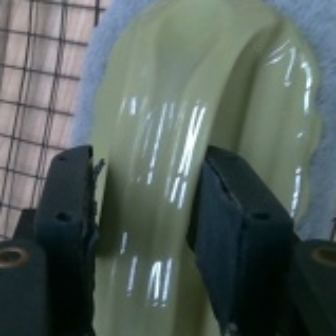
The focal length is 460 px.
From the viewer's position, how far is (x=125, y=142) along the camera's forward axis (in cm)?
9.2

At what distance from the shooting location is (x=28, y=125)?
167mm

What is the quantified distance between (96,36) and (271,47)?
5.4cm

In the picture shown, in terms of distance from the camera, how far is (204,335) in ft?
0.31

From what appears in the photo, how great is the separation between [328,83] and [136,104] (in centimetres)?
4.4

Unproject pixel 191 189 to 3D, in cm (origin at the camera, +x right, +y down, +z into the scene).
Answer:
(0.4, 0.4, 9.0)

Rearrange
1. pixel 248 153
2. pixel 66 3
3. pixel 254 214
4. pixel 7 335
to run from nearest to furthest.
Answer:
pixel 7 335, pixel 254 214, pixel 248 153, pixel 66 3

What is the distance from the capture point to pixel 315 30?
10.5 centimetres

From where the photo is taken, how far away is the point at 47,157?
0.17 m

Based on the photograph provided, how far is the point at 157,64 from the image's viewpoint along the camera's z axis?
0.09 meters

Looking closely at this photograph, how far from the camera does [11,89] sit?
0.549ft

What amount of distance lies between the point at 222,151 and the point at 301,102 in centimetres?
2.0

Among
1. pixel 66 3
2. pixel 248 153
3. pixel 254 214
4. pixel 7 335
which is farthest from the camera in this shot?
pixel 66 3

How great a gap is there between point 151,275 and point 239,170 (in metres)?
0.03

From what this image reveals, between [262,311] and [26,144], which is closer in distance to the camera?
[262,311]

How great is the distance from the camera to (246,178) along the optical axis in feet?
0.29

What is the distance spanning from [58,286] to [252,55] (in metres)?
0.06

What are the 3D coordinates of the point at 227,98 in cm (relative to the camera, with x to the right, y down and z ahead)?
(1.1, -1.4, 9.5)

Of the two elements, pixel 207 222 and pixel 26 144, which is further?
pixel 26 144

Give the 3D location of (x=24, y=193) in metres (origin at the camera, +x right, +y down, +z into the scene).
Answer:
(-0.055, 0.010, 0.170)

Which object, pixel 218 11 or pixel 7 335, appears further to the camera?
pixel 218 11

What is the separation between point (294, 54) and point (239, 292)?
5.1 centimetres

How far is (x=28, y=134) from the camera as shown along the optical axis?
0.17m
